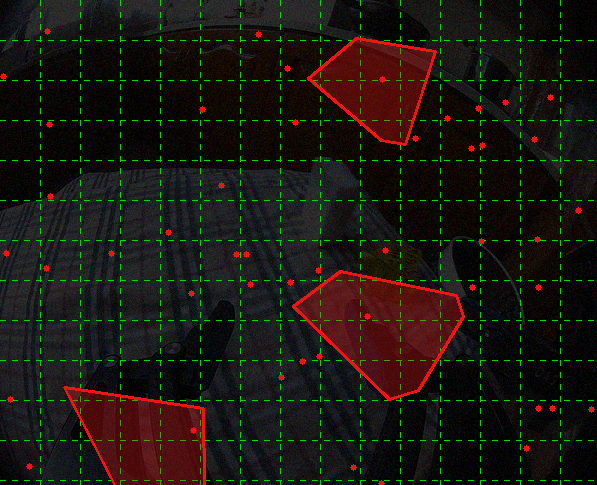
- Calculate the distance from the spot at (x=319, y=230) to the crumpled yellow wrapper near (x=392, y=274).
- About 8 centimetres.
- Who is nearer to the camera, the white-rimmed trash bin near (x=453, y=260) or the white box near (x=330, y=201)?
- The white box.
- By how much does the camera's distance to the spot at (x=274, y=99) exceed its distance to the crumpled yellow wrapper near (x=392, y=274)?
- About 45 centimetres.
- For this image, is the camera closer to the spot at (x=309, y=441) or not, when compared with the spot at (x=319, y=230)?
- Yes.
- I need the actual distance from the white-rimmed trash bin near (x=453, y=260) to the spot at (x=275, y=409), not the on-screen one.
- About 27 centimetres.
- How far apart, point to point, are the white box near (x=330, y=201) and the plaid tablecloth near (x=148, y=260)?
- About 17 centimetres.
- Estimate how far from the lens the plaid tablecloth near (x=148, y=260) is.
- About 18 centimetres.
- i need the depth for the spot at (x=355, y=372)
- About 15 centimetres.
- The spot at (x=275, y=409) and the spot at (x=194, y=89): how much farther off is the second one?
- About 60 centimetres.
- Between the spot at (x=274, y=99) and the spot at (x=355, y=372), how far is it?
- About 75 centimetres.
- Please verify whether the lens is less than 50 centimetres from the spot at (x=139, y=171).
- Yes.
